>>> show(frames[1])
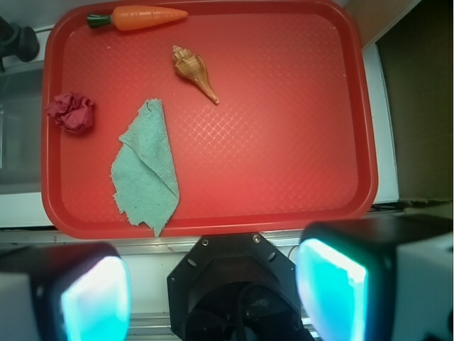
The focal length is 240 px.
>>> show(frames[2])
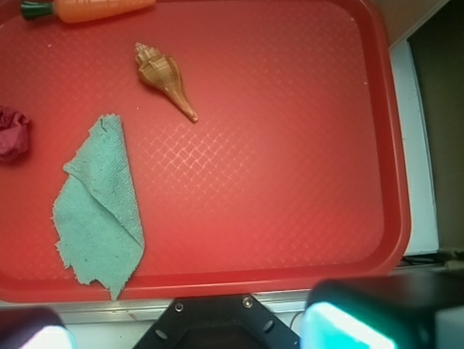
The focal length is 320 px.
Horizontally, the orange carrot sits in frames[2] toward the left.
